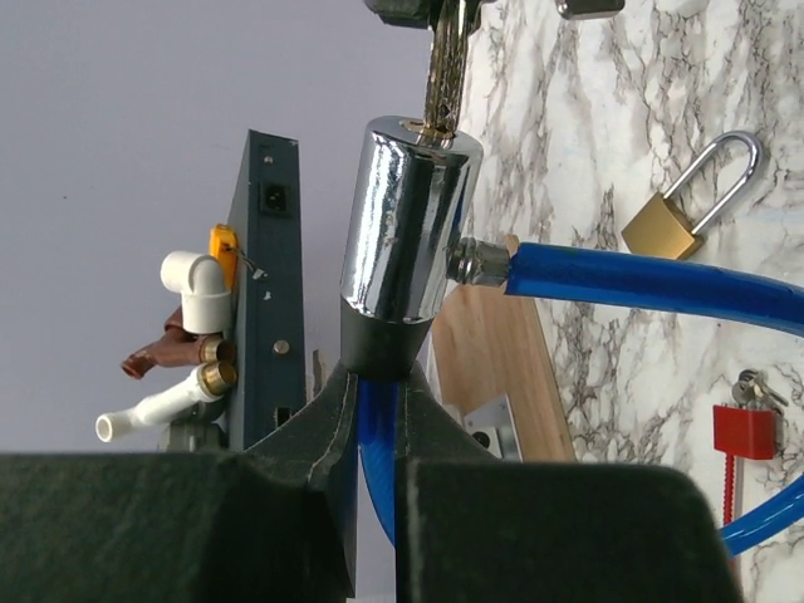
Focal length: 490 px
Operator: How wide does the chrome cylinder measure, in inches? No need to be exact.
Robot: Measured across, the chrome cylinder comes to 1 inch.
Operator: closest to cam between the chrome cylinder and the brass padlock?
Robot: From the camera's viewpoint, the closer of the chrome cylinder and the brass padlock is the chrome cylinder.
